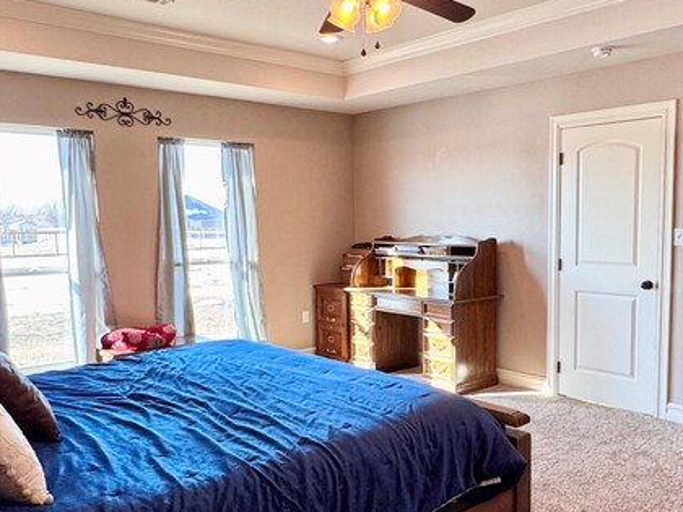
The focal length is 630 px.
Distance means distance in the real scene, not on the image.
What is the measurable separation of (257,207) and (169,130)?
3.22 feet

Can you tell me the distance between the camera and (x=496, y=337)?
5.17 m

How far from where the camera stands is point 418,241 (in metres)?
5.50

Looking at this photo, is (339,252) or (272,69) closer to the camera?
(272,69)

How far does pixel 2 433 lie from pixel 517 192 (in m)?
4.10

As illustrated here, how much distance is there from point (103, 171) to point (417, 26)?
257 centimetres

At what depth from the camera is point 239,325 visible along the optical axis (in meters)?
5.70

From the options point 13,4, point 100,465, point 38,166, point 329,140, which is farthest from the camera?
point 329,140

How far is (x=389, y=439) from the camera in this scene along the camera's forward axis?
6.88 feet

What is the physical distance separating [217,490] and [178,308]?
3.68 meters

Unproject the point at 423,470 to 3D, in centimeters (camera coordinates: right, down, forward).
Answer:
(28, 73, 211)

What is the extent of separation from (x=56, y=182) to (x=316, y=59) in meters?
2.25

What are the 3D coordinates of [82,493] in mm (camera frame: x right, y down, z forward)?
(-678, 627, 1706)

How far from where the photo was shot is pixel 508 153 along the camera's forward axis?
16.4ft

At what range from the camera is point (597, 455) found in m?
3.51

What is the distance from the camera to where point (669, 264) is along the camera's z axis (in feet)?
13.2

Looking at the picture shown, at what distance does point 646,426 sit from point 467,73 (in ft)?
9.08

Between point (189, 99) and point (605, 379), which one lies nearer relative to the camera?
point (605, 379)

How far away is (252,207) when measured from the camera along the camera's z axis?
5726mm

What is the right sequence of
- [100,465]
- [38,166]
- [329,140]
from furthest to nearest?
[329,140] > [38,166] > [100,465]

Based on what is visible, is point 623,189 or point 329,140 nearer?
point 623,189

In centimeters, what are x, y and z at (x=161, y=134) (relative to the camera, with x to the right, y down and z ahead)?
(-143, -98, 525)

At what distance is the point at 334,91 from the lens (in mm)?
5590
